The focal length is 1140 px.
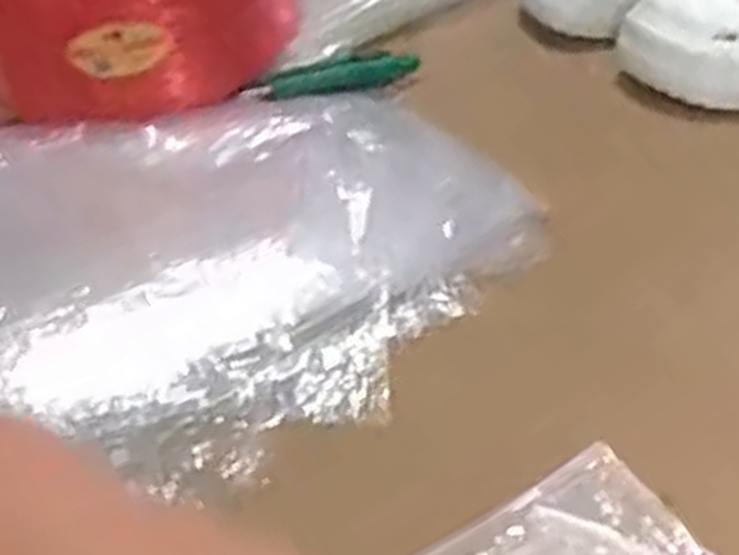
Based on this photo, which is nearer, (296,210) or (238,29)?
(296,210)

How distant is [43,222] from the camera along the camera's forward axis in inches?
30.15

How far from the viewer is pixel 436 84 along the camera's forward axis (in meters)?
0.911

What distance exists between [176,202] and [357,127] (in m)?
0.152

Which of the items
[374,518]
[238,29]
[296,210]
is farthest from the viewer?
[238,29]

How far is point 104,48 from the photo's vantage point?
79.9 cm

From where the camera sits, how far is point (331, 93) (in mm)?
879

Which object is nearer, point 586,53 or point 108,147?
point 108,147

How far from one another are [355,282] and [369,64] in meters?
0.282

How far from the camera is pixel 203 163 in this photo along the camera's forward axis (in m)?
0.771

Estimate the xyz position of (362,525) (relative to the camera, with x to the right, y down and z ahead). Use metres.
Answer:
(-0.004, 0.139, 0.641)

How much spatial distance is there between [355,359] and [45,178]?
0.260 m

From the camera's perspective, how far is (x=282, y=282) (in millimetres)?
678

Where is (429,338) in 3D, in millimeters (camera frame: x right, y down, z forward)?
(36, 37, 693)

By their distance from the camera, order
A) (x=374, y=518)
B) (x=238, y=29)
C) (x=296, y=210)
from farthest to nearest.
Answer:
(x=238, y=29), (x=296, y=210), (x=374, y=518)

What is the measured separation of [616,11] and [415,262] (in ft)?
1.158

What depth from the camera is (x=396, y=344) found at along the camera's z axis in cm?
69.0

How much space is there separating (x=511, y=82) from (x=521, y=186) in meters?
0.138

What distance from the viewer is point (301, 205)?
2.376ft

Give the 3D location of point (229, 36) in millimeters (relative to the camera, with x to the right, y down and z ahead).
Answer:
(-105, -181, 855)

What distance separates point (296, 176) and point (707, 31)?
1.136 feet

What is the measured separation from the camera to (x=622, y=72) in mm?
917
